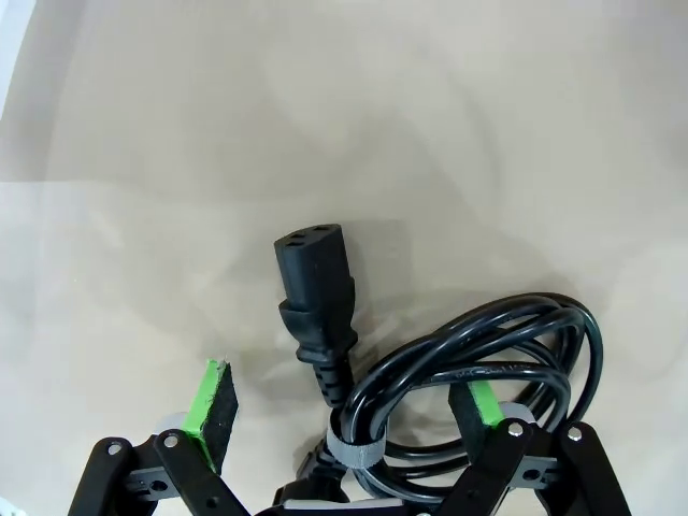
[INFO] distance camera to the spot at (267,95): 4 in
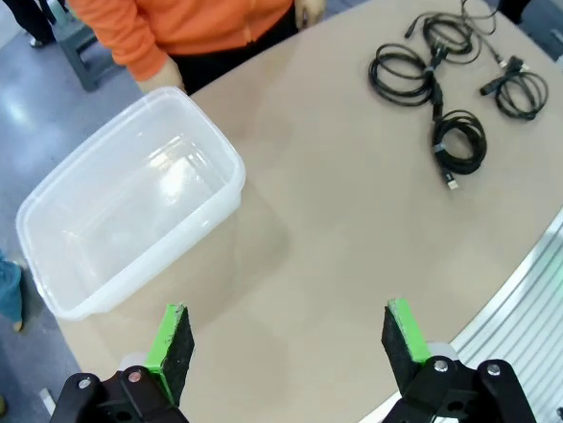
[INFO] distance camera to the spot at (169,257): 19 in
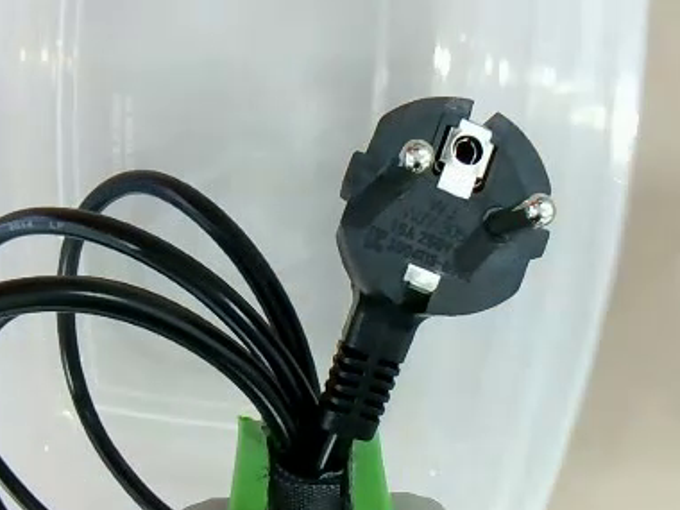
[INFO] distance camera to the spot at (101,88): 9 in
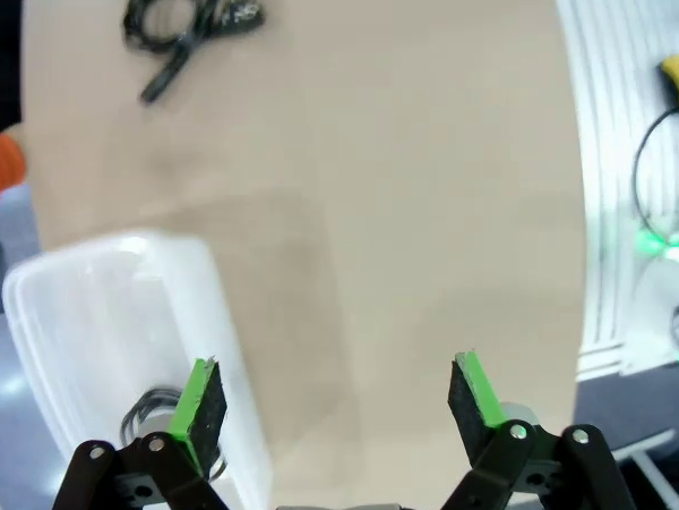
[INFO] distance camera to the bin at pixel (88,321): 15 in
